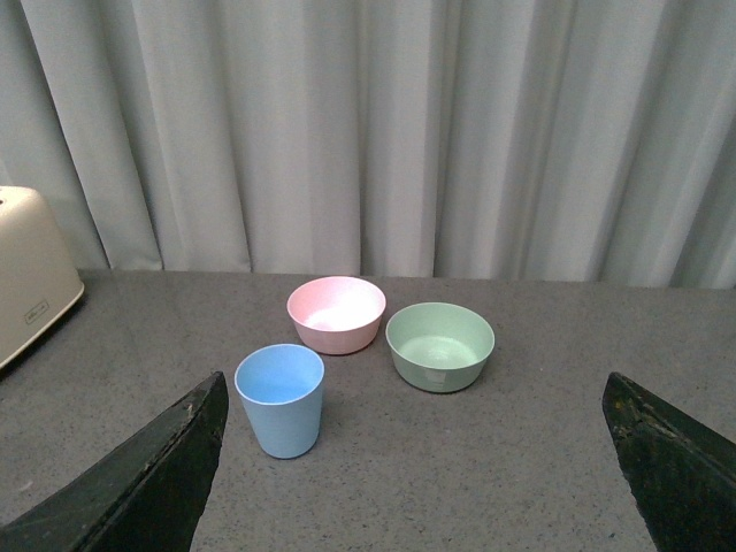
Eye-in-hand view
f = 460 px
Could you figure out which of the spot at (546, 205) and the spot at (96, 354) is farther away? Answer in a sentence.

My answer is the spot at (546, 205).

Could you figure out which of the spot at (7, 437) and the spot at (98, 169) is farther away? Answer in a sentence.

My answer is the spot at (98, 169).

Could you figure out which of the spot at (370, 153) and the spot at (529, 496) is farther away? Answer in a sentence.

My answer is the spot at (370, 153).

